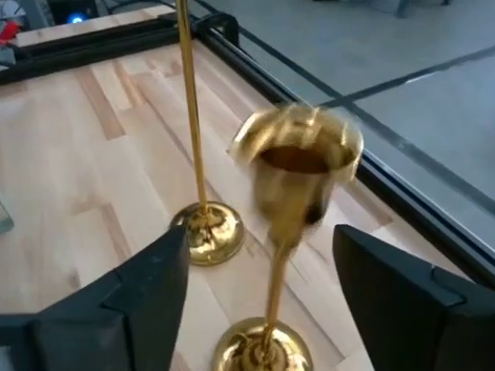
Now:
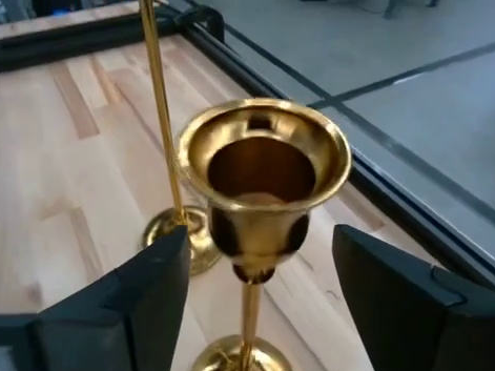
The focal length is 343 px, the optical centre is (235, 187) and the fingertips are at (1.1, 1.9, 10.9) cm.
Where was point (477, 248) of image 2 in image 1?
[487, 248]
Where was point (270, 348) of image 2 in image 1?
[288, 329]
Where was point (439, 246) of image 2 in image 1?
[449, 244]
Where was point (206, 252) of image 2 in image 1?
[227, 244]
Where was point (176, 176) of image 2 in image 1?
[202, 173]
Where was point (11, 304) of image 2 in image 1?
[53, 289]
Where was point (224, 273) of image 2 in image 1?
[244, 262]
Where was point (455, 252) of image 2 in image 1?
[465, 251]
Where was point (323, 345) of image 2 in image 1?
[336, 329]
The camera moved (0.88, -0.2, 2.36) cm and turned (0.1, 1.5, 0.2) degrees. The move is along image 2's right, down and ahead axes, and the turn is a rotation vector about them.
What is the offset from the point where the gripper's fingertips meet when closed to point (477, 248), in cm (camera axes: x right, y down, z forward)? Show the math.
In image 1: (487, 248)
Lens distortion: small
With the camera's turn undone = (487, 248) rotated by (-0.1, -1.5, -0.2) degrees = (474, 247)
Parallax in x = 474 - 477 = -3 px, too small to triangulate
Estimated depth ≈ 26.5 cm
Right of the camera ≈ 19.0 cm
Down from the camera ≈ 4.8 cm
From the fingertips = (right, down, depth) - fingertips = (19.0, 4.8, 26.5) - (1.1, 1.9, 10.9) = (17.9, 2.9, 15.6) cm
Between the fingers? no
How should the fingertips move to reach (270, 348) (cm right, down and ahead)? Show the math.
In image 1: (288, 329)
Lens distortion: small
With the camera's turn undone = (288, 329) rotated by (-0.1, -1.5, -0.2) degrees = (279, 329)
Parallax in y = 329 - 348 = -19 px
Pixels from centre = 329 - 187 = 142 px
Depth = (focal length × move down - pixels from centre × move ahead) / parallax = (343 × (-0.2) - 142 × 2.36) / (-19) = (-68.6 - 335.12) / (-19) = -403.72 / (-19) = 21.2 cm
Right of the camera = (x - centre x) × depth / focal length = (270 - 235) × 21.2 / 343 = 2.2 cm
Down from the camera = (y - centre y) × depth / focal length = (348 - 187) × 21.2 / 343 = 10.0 cm
From the fingertips = (right, down, depth) - fingertips = (2.2, 10.0, 21.2) - (1.1, 1.9, 10.9) = (1.1, 8.1, 10.3) cm
Between the fingers? no
